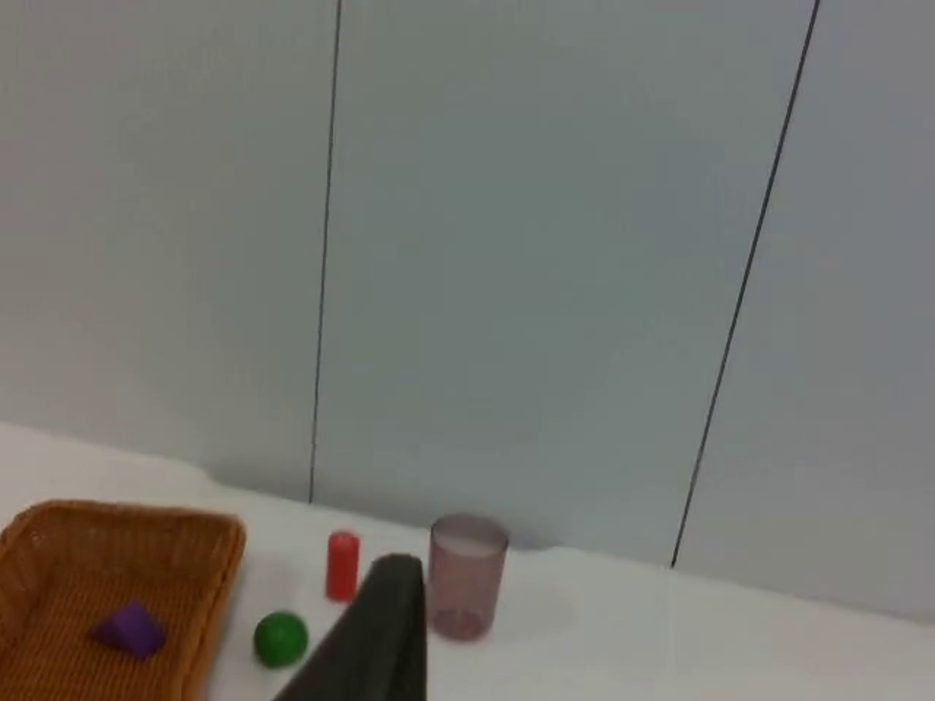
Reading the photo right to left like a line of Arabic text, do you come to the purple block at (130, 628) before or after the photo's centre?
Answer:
after
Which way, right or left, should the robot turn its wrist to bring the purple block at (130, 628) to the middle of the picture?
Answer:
left
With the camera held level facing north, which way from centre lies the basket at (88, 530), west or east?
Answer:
west
